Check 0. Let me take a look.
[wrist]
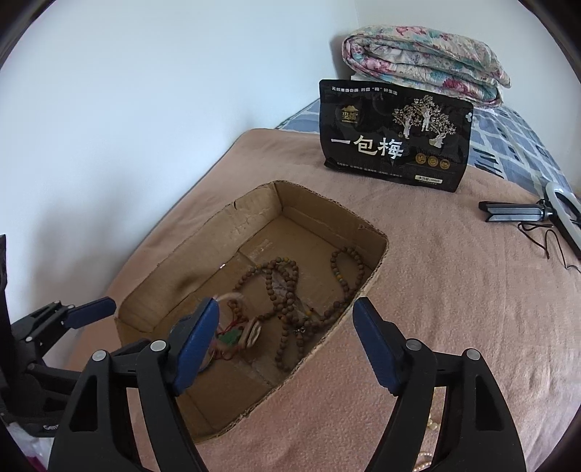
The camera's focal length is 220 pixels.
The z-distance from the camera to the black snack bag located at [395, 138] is 10.7 in.
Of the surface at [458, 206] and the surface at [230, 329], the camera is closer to the surface at [230, 329].
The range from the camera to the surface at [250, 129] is 19.9 in.
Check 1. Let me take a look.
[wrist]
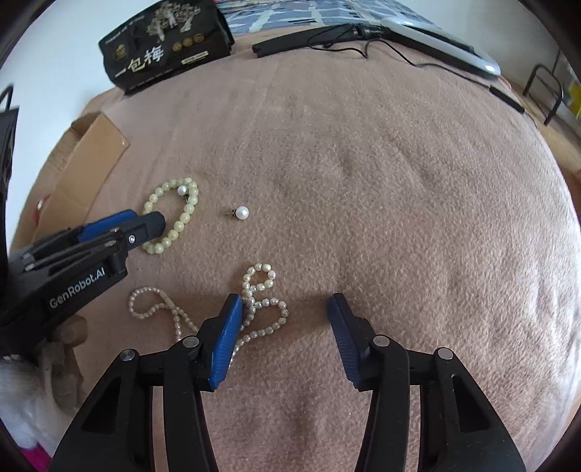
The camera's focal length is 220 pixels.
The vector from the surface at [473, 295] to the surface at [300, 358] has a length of 4.4 in.
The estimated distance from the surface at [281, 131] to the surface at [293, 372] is 6.7 in.
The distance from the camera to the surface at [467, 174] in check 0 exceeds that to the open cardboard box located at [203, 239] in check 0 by 1.9 in.
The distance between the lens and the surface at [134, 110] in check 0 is 10.2 in.
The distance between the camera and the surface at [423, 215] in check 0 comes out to 10.5 in.
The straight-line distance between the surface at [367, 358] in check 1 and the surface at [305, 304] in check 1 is 2.0 in.
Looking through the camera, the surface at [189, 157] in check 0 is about 15.6 in away.
